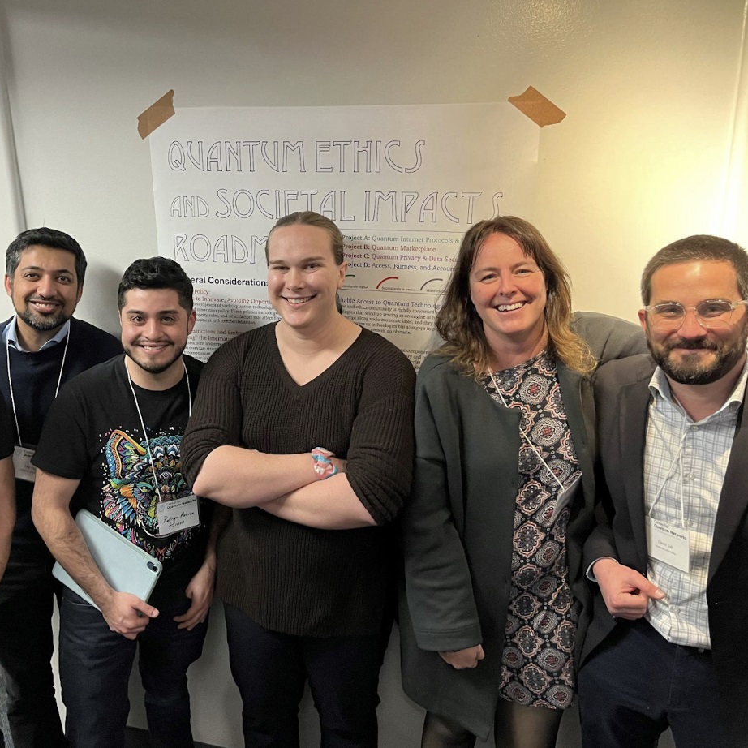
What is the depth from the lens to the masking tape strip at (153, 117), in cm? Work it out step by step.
Edges: (173, 90), (141, 139)
Physical size across the view ~ 18.5 cm
Size in pixels = sqrt((173 - 141)**2 + (139 - 90)**2) = 59 px
Focal length ~ 630 px
Depth = focal length * physical size / size in pixels = 630 * 18.5 / 59 = 197.5 cm
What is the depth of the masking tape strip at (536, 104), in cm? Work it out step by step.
Edges: (508, 98), (566, 115)
Physical size across the view ~ 15.9 cm
Size in pixels = sqrt((566 - 508)**2 + (115 - 98)**2) = 60 px
Depth = focal length * physical size / size in pixels = 630 * 15.9 / 60 = 166.9 cm
